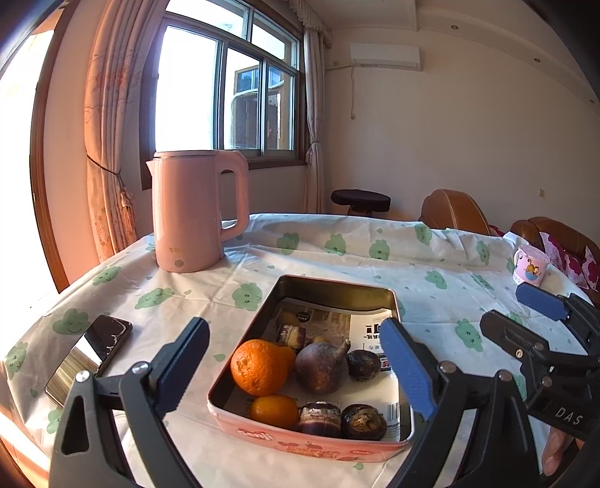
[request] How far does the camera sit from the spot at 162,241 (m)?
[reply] 0.360
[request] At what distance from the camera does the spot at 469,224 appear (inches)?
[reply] 42.6
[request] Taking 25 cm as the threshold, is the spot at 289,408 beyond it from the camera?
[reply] No.
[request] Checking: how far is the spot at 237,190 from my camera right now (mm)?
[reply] 399
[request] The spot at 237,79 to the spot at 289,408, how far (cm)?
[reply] 190.7
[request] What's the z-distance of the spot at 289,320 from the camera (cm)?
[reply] 24.9
